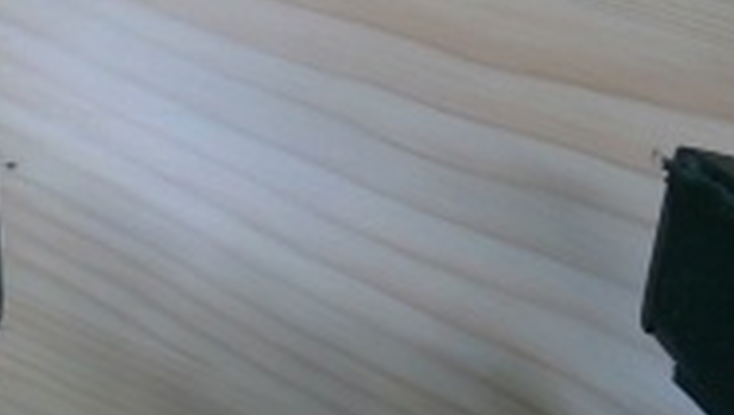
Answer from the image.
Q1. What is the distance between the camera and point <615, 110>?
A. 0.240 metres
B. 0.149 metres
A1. B

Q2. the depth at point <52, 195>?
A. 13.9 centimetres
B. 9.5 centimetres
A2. A

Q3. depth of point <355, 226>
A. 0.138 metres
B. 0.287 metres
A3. A

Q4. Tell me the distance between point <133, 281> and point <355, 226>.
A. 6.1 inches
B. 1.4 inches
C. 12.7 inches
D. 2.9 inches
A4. B

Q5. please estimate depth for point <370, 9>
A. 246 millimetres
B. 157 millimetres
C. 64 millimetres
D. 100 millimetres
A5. B

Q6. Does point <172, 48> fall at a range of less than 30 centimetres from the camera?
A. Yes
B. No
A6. A

